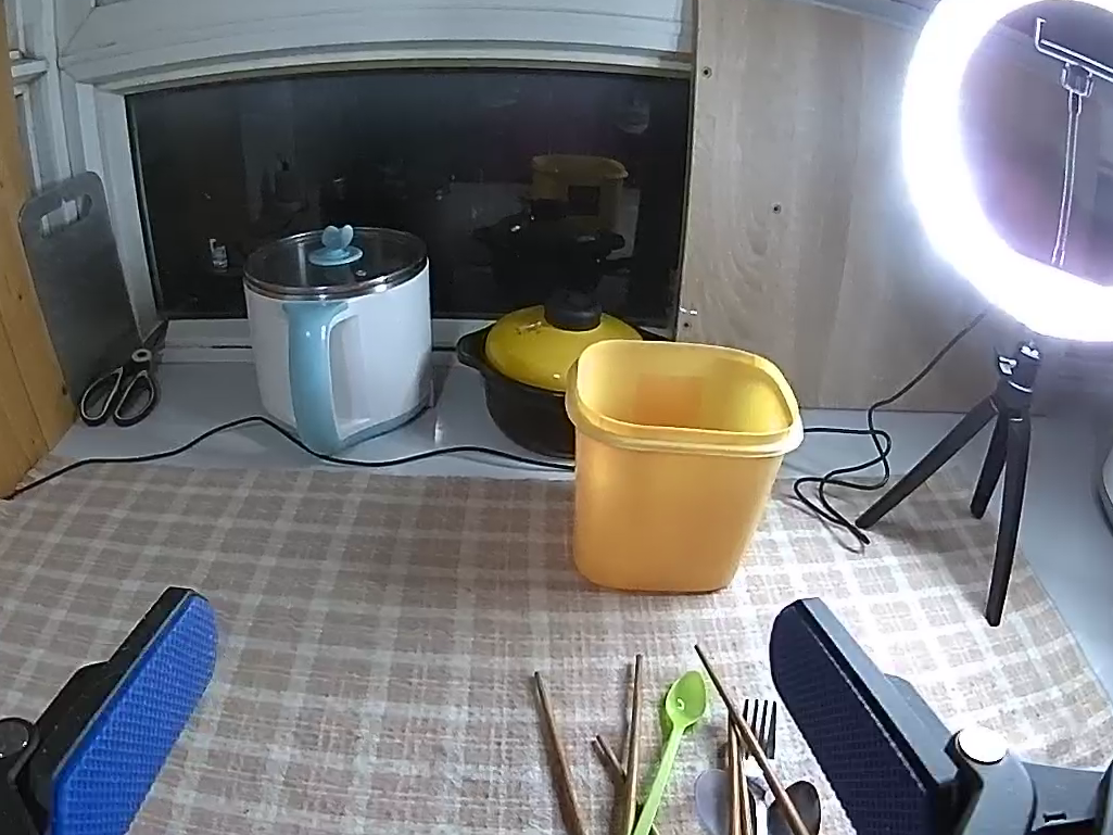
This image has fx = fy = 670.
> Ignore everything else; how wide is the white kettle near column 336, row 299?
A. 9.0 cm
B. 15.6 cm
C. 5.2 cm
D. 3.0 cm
B
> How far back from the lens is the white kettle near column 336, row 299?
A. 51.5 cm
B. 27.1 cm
A
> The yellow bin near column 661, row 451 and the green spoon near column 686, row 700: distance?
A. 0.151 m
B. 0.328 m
A
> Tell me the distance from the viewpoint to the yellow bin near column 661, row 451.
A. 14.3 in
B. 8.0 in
A
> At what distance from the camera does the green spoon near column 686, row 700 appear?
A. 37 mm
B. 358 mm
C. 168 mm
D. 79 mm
B
